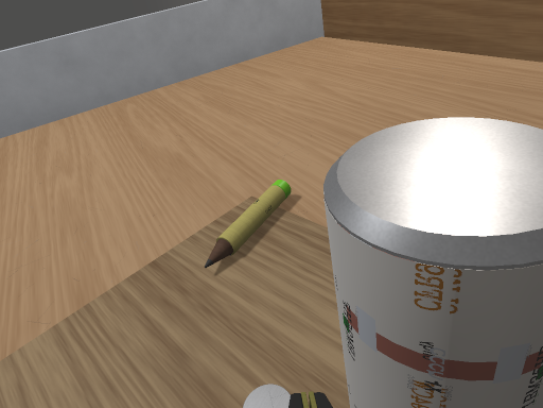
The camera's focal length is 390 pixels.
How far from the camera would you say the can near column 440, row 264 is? Approximately 75 mm.
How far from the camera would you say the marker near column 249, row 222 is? Approximately 282 mm.
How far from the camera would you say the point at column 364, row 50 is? Approximately 691 mm.
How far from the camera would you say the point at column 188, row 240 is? Approximately 301 mm.
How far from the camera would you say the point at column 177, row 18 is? Approximately 698 mm.
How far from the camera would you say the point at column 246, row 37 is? Approximately 774 mm.
